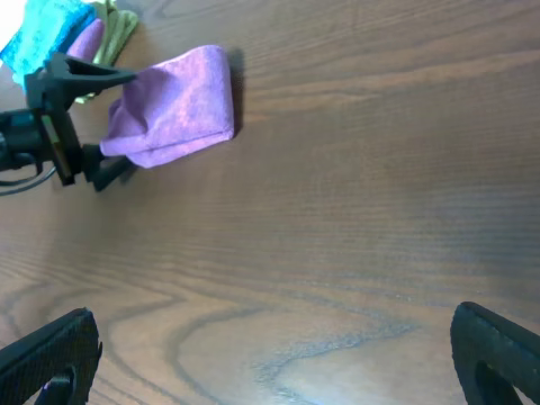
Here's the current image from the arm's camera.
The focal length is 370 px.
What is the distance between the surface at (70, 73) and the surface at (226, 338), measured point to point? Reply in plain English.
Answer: The vector from the surface at (70, 73) to the surface at (226, 338) has a length of 11.2 inches.
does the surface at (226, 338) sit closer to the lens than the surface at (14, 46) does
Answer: yes
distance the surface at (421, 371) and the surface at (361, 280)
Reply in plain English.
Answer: The vector from the surface at (421, 371) to the surface at (361, 280) has a length of 2.5 inches.
